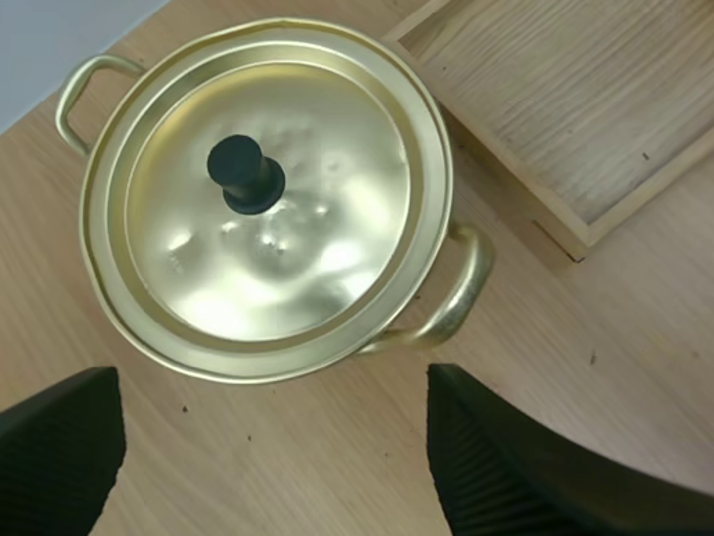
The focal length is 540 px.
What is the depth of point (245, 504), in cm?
27.1
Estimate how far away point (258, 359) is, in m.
0.216
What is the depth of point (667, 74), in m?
0.279
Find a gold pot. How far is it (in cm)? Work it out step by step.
Pixel: (267, 194)
Endpoints: (82, 241), (450, 161)
Size in the image = √((450 - 82)² + (241 - 161)²) = 377 px
Actual size ≈ 16.7 cm
Distance = focal length · actual size / size in the image = 540 · 16.7 / 377 = 23.9 cm
